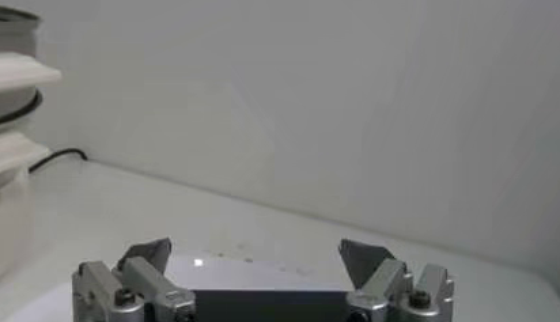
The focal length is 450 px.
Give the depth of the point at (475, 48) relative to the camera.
20.6 in
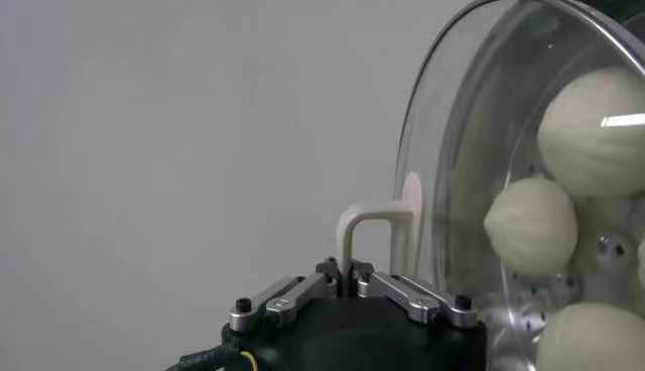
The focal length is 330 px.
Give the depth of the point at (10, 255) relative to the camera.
21.0 in
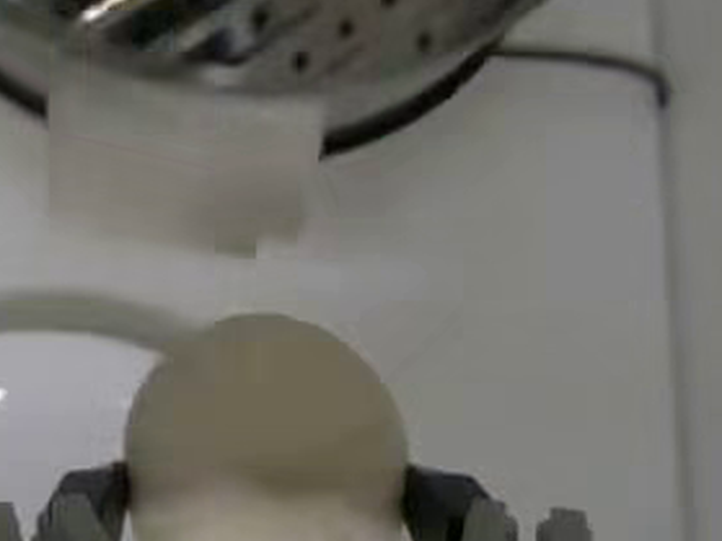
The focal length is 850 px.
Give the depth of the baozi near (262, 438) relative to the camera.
8.6 in
